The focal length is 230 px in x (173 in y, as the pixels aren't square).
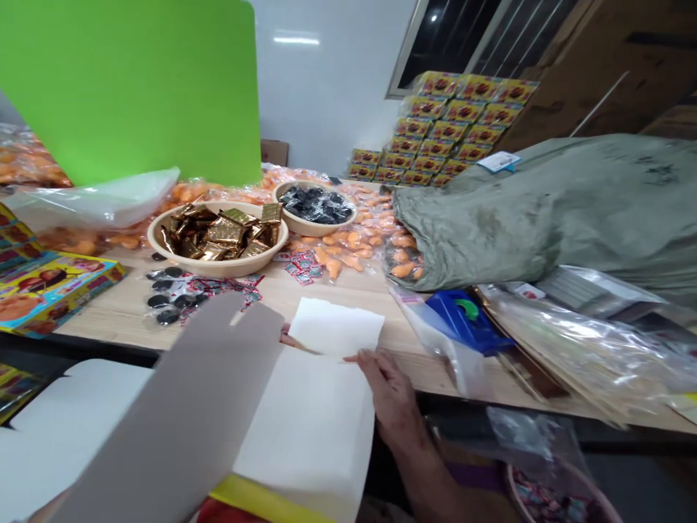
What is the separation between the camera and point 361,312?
0.339 metres

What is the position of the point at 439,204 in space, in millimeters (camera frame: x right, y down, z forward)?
(291, -255, 844)

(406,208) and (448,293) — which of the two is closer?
(448,293)

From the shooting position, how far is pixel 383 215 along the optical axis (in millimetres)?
868

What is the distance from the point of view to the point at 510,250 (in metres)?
0.547

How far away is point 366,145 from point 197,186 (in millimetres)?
1610

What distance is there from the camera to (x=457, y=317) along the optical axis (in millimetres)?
478

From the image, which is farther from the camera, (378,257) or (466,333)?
(378,257)

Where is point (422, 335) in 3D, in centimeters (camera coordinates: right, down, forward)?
(13.0, 18.1, 45.9)

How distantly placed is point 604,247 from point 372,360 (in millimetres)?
556

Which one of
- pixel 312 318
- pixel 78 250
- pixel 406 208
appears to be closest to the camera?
pixel 312 318

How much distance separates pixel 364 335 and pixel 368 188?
98.3 cm

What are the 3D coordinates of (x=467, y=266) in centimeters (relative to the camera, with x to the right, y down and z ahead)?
(24.3, 1.4, 54.7)

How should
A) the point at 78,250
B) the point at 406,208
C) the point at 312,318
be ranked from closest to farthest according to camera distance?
the point at 312,318
the point at 78,250
the point at 406,208

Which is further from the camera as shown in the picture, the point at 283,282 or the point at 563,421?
the point at 563,421

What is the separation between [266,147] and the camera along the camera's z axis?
1.701 meters

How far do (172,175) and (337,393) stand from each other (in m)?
0.752

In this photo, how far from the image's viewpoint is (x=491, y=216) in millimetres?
660

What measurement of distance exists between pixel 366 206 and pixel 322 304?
715 mm

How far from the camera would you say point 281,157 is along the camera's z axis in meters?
1.788

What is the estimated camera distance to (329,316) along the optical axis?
0.334 m

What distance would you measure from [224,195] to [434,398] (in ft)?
3.552

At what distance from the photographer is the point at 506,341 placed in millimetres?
445
